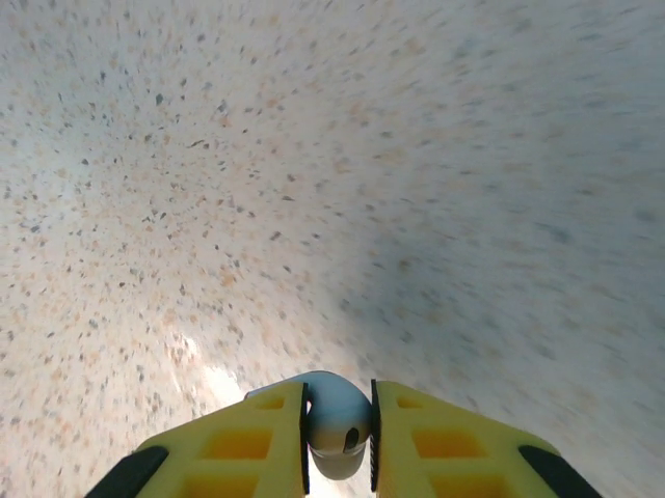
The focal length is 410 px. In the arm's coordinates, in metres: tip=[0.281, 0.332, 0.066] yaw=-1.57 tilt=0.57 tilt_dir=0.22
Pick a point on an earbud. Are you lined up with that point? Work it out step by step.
Earbud: pixel (340, 412)
Where the gripper would land: (340, 404)
Error right in the image: about 0.002 m
Error up in the image: about 0.001 m
Image right, in the arm's axes = (cos(yaw), sin(yaw)) = (cos(-1.57), sin(-1.57)) = (0.001, -1.000)
Image up, in the arm's axes = (-sin(yaw), cos(yaw)) = (1.000, 0.001)
Move = error right * image right + error up * image up = 0.002 * (0.001, -1.000) + 0.001 * (1.000, 0.001) = (0.001, -0.002) m
New position = tip + move = (0.281, 0.332) + (0.001, -0.002) = (0.282, 0.330) m
Distance to move = sqrt(0.001^2 + (-0.002)^2) = 0.002 m
Lined up (within 0.02 m)? 0.002 < 0.02, so yes
